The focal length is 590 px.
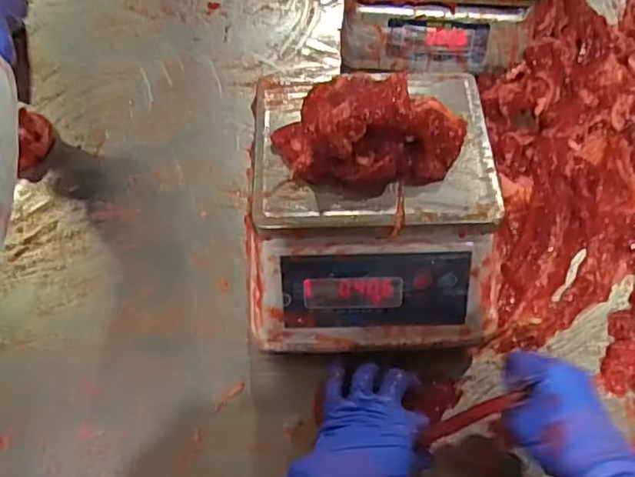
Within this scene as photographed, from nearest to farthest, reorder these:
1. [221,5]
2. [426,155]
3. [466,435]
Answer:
[426,155], [466,435], [221,5]

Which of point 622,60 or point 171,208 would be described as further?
point 622,60

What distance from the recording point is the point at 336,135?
1.565ft

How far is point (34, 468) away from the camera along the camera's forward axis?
1.754ft

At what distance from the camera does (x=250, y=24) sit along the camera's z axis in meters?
0.810

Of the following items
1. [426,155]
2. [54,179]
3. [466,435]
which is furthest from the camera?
[54,179]

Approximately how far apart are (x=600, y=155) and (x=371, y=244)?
1.096 ft

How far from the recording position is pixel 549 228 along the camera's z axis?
625 mm

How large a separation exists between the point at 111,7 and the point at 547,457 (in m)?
0.777

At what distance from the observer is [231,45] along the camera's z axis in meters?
0.791

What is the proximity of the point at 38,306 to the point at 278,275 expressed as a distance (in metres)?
0.284

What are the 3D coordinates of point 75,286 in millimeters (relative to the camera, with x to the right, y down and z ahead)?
(-260, 52, 634)

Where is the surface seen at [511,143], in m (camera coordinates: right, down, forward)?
(0.227, -0.111, 0.689)

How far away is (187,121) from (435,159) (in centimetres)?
36.2

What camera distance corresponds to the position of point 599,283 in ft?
1.999

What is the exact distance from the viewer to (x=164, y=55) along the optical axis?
2.576ft

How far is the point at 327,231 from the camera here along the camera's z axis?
495mm

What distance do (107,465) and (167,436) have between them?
0.188 feet

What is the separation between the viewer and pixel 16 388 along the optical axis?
57.2 cm

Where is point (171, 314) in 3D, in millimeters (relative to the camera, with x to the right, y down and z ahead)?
(-151, 78, 608)

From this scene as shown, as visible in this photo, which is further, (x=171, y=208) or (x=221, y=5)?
(x=221, y=5)

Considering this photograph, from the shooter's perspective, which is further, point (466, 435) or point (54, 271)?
point (54, 271)

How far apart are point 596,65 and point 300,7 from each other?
39.5 centimetres
